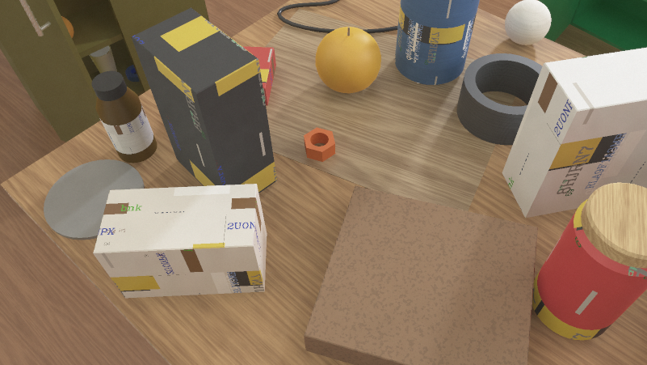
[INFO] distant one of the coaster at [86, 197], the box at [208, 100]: the coaster
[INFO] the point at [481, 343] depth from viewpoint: 0.425 m
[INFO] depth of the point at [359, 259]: 0.475 m
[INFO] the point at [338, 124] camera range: 0.624 m
